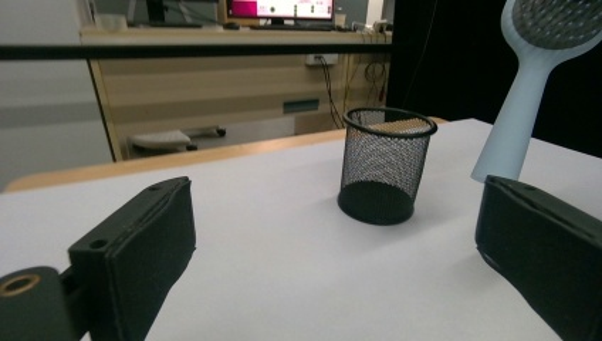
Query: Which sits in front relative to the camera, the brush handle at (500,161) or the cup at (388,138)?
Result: The brush handle.
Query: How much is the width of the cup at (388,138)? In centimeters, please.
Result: I'd say 7.6 centimeters.
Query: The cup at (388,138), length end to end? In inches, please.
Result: I'd say 4.9 inches.
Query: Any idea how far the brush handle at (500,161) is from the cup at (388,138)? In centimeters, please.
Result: About 8.4 centimeters.
